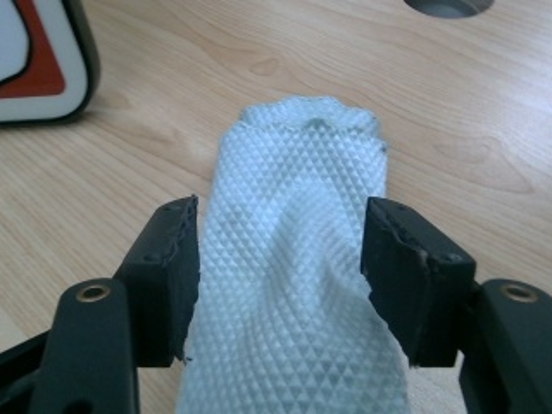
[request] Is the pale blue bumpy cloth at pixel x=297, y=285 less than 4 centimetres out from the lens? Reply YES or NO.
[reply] NO
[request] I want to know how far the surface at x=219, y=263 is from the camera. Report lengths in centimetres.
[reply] Around 10.0 centimetres
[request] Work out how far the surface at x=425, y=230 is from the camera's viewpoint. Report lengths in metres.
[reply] Around 0.083 metres
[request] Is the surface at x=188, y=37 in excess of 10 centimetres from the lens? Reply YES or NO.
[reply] YES
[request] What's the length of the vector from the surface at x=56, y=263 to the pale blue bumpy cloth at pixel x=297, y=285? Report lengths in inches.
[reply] Around 3.9 inches
